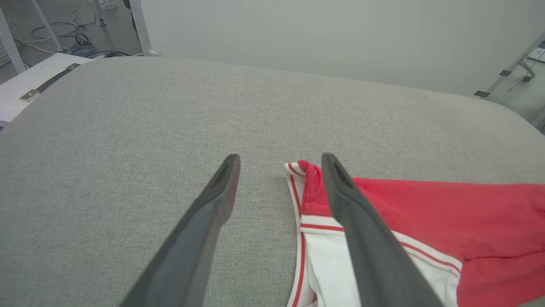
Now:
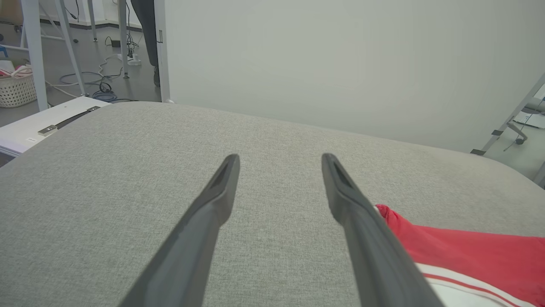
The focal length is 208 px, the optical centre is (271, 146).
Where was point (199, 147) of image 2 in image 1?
[185, 108]
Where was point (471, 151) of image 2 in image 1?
[475, 92]
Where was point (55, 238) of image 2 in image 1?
[52, 215]
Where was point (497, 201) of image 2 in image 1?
[494, 149]
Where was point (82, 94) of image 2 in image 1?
[59, 49]
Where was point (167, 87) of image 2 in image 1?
[146, 35]
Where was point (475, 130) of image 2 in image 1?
[483, 70]
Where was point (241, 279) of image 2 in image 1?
[236, 240]
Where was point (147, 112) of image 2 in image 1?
[125, 70]
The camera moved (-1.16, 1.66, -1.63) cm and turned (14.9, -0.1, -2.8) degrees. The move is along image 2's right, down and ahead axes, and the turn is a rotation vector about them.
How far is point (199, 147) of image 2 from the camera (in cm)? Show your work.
In image 1: (185, 108)
Lens distortion: small
Corrected for the turn = (185, 108) rotated by (-14.9, 0.1, 2.8) degrees = (187, 158)
Shift in x = 187 - 199 = -12 px
Pixels from centre = 187 - 271 = -84 px
Depth = (focal length * move right - pixels from centre * move ahead) / shift = (208 * (-1.16) - (-84) * (-1.63)) / (-12) = (-241.28 - 136.92) / (-12) = -378.2 / (-12) = 31.5 cm
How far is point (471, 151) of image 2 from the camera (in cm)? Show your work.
In image 1: (475, 92)
Lens distortion: too large to triangulate
Estimated depth ~ 77.8 cm
